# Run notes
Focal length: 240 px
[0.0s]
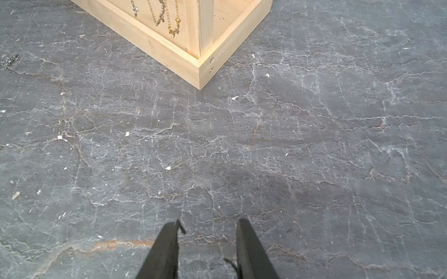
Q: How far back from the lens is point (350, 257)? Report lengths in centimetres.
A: 20.7 centimetres
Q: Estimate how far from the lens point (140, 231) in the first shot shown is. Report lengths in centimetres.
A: 20.0 centimetres
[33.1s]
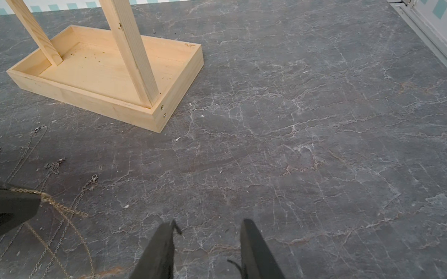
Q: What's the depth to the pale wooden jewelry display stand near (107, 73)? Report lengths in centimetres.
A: 40.6 centimetres
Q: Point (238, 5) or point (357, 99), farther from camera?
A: Point (238, 5)
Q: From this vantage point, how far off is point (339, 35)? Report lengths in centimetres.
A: 43.1 centimetres
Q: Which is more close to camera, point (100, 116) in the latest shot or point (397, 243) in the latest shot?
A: Point (397, 243) in the latest shot
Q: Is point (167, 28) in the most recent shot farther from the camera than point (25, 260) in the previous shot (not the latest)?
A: Yes
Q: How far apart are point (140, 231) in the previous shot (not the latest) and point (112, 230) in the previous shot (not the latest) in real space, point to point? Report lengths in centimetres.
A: 2.2 centimetres
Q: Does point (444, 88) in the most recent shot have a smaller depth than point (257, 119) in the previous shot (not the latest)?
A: No
